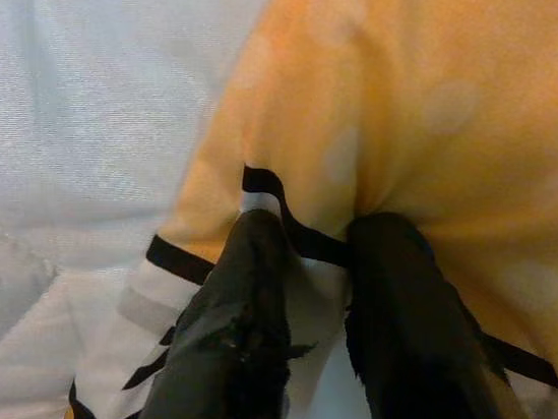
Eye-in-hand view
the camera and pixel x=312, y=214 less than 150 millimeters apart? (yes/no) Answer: Yes
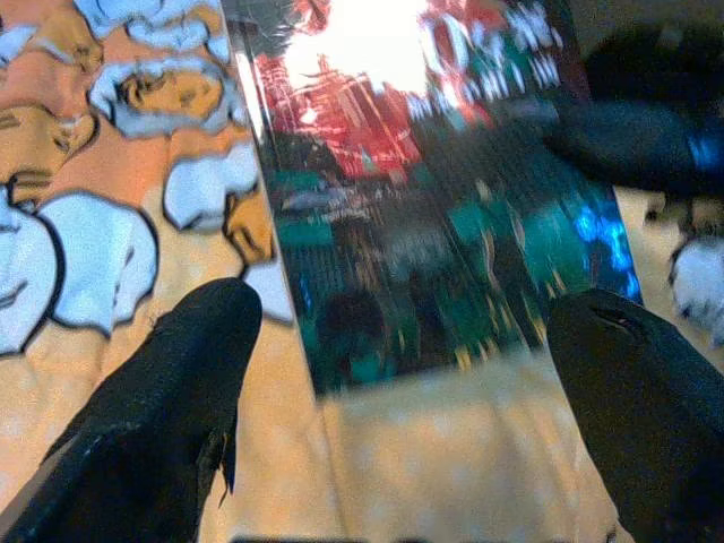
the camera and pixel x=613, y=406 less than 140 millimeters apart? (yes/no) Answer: Yes
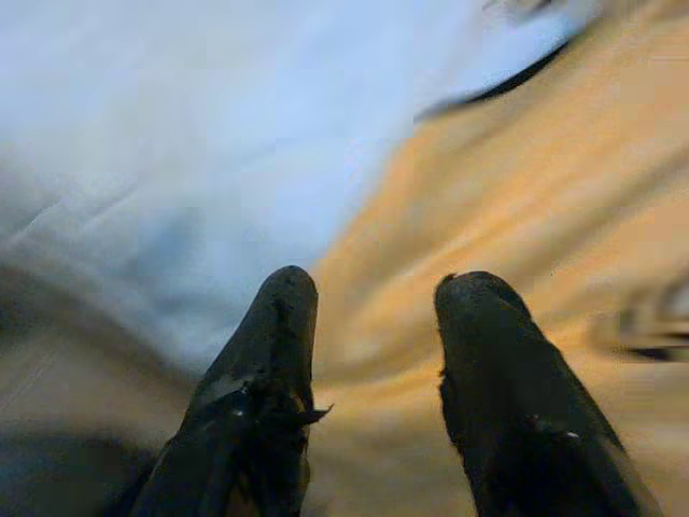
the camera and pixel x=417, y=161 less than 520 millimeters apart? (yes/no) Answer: Yes
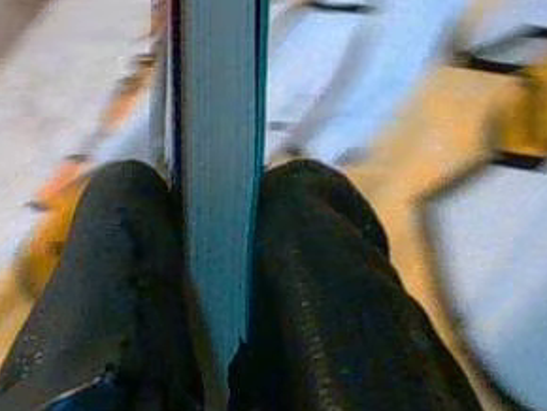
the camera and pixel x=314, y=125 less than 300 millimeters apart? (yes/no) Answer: No
